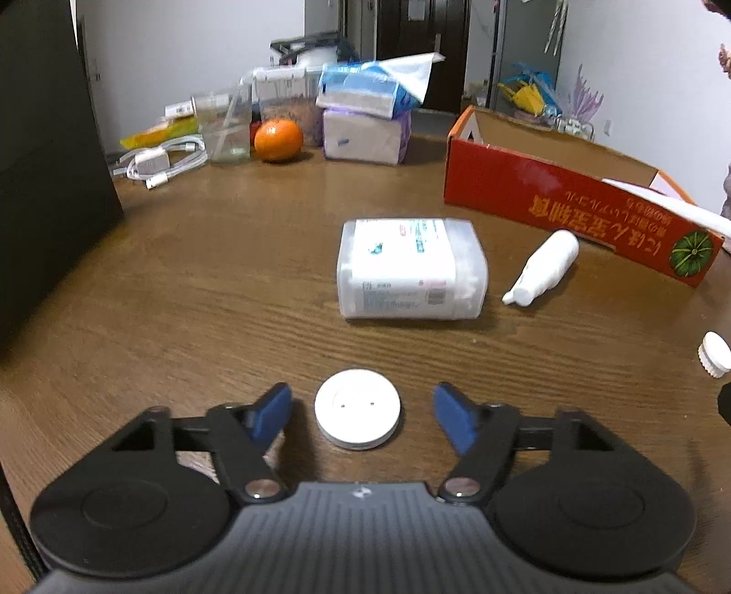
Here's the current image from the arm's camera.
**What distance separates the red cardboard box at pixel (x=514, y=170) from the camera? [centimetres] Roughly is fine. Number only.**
28

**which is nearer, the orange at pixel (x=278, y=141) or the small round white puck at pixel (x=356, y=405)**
small round white puck

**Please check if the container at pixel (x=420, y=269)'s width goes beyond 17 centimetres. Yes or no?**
no

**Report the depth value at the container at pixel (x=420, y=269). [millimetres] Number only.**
179

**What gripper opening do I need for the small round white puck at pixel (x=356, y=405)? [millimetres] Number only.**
40

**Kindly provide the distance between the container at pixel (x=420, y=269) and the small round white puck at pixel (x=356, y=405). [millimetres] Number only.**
77

